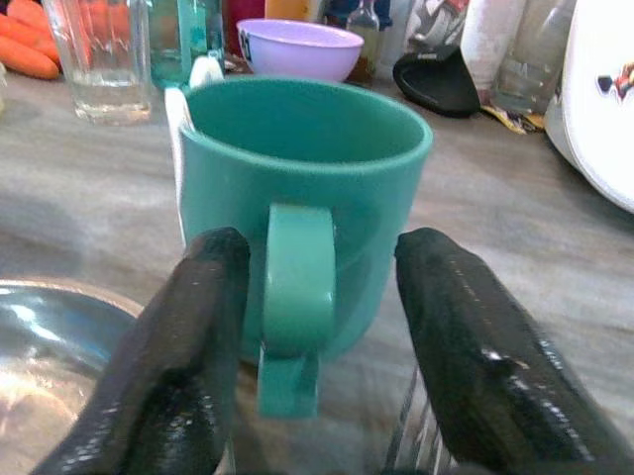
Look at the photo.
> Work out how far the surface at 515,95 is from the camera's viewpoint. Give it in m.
Maybe 0.485 metres.
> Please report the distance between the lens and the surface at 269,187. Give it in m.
I'd say 0.099 metres.
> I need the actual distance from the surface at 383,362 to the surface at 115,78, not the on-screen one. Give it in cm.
Roughly 30.7 centimetres.
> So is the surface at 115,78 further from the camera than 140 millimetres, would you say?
Yes
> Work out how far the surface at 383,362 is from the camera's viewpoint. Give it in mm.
163 millimetres.
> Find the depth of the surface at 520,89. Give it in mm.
486 millimetres or so.
